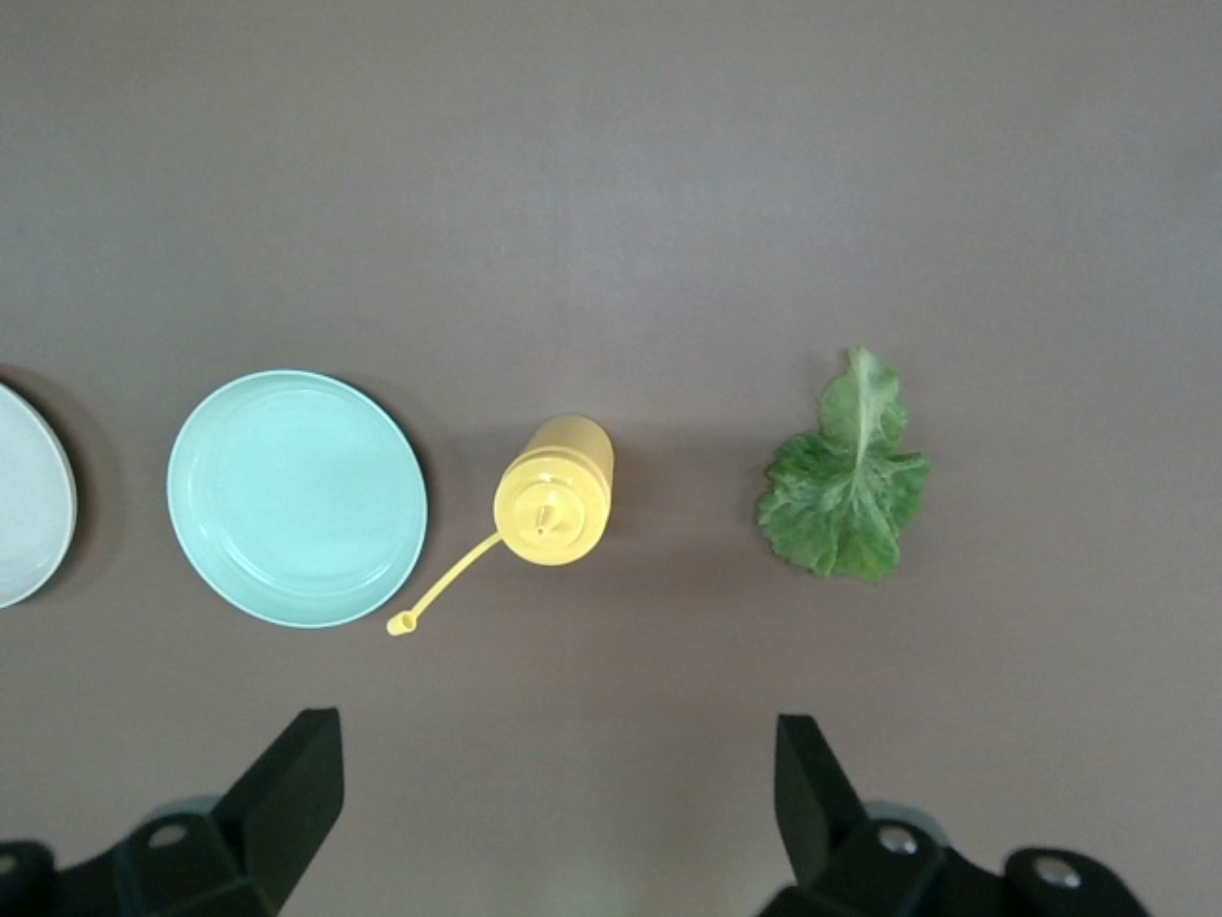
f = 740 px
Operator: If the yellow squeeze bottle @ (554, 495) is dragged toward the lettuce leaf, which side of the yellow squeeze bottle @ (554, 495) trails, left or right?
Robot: left
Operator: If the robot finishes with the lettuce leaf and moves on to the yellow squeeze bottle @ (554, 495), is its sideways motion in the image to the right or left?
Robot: left
